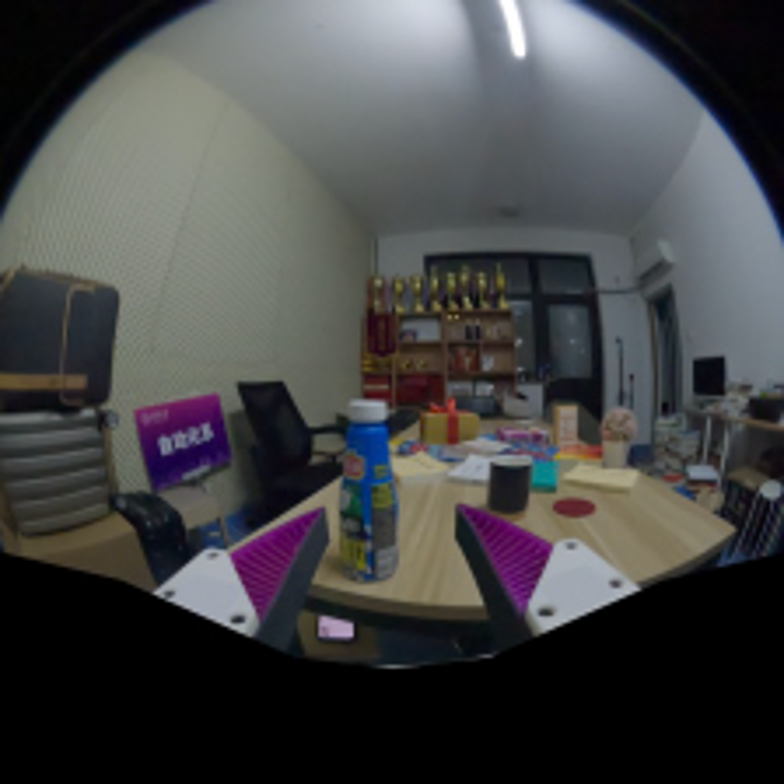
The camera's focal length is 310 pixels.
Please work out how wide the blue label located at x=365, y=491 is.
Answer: 6.3cm
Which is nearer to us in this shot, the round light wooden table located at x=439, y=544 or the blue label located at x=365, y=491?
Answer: the blue label
